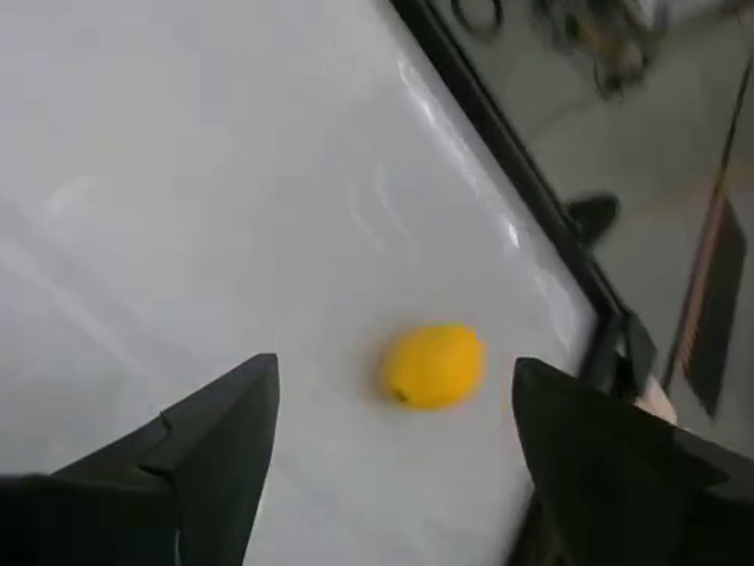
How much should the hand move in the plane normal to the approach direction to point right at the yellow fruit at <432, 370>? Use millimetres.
35 mm right and 95 mm down
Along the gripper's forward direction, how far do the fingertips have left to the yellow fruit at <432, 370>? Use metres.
~0.166 m
